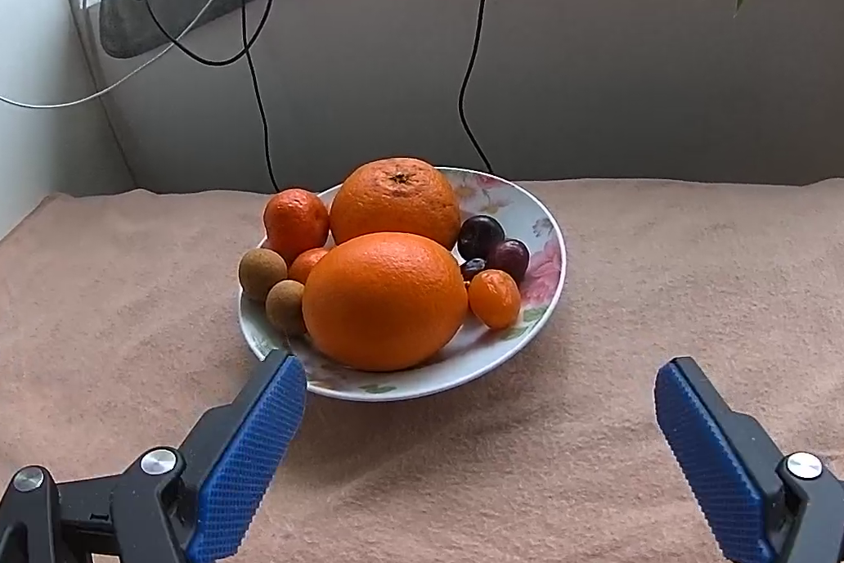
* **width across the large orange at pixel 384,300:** 3 inches
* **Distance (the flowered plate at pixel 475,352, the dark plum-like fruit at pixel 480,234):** 3 inches
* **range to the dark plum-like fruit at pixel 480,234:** 11 inches
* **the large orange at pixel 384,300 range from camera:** 8 inches
